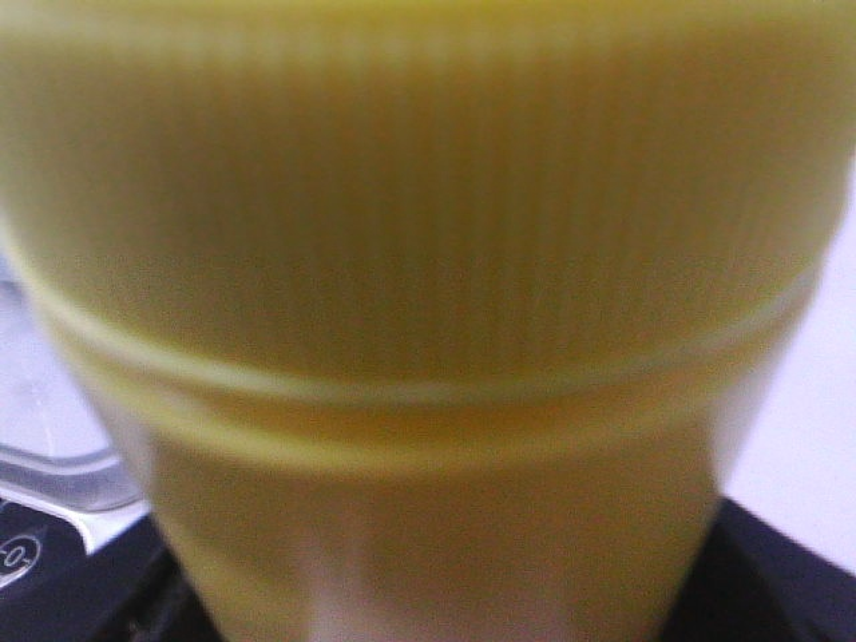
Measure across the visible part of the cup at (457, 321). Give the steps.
Actual size ≈ 25.9 cm
Opposite edges: (42, 321), (795, 321)
Size in pixels = 795 - 42 = 753 px
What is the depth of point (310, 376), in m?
0.160
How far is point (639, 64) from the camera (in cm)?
14.2
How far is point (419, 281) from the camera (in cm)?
15.3
